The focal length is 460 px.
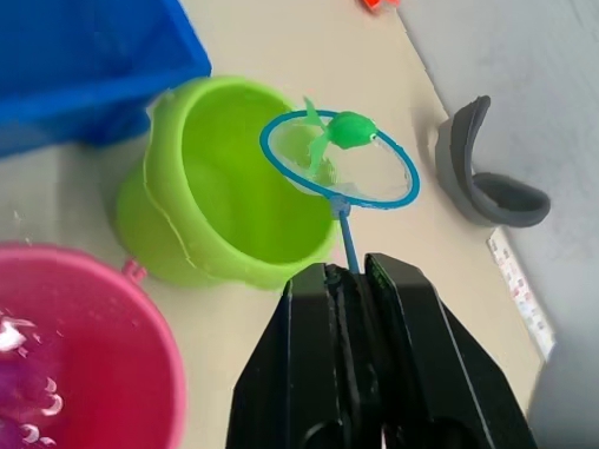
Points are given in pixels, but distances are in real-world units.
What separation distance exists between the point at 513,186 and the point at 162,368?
1.710ft

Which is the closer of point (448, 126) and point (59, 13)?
point (59, 13)

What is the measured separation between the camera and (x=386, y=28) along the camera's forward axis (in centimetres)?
59.3

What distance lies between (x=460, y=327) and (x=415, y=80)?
0.59m

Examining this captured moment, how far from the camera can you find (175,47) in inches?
10.08

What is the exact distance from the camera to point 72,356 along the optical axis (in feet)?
0.70

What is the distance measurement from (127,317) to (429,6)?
1.824ft

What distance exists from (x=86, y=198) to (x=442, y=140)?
0.42m

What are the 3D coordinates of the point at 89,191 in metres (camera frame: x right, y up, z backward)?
(-0.119, 0.019, -0.265)

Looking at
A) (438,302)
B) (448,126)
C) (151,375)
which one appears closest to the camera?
(438,302)

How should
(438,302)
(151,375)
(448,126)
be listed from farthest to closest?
(448,126) → (151,375) → (438,302)

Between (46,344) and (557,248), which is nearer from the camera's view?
(46,344)

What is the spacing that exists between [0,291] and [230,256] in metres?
0.09

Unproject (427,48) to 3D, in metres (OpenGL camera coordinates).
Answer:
(0.170, 0.234, -0.608)

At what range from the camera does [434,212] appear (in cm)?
52.2

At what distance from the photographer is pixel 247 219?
0.30 meters

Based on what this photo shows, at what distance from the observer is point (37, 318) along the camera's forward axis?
0.21m

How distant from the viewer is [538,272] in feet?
2.15

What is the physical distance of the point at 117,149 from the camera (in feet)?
0.92

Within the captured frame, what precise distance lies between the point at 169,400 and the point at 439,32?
1.850 ft

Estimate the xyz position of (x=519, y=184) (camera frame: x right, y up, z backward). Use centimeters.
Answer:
(28.7, 5.2, -58.6)

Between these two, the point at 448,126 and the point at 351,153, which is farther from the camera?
the point at 448,126

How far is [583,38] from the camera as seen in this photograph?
1.682 ft
